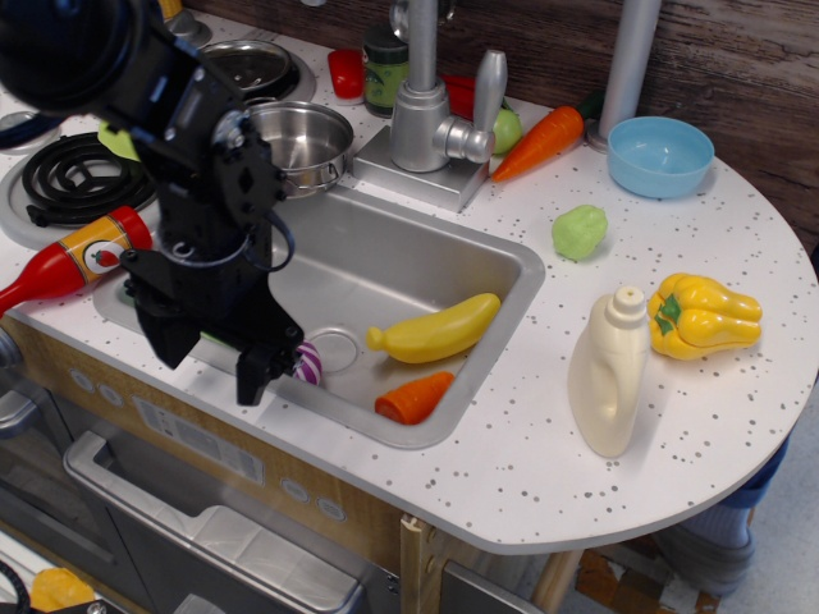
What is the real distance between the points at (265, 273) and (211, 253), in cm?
5.8
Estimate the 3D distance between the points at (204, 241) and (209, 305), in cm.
4.6
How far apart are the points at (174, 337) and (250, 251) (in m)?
0.10
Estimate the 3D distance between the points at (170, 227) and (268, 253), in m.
0.06
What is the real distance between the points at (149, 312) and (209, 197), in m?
0.11
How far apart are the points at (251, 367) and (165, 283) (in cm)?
5.8
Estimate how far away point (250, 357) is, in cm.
38.0
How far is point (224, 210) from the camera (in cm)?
32.1
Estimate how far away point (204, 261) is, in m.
0.33
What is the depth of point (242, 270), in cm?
36.8
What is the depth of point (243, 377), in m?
0.40
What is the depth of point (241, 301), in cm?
38.0
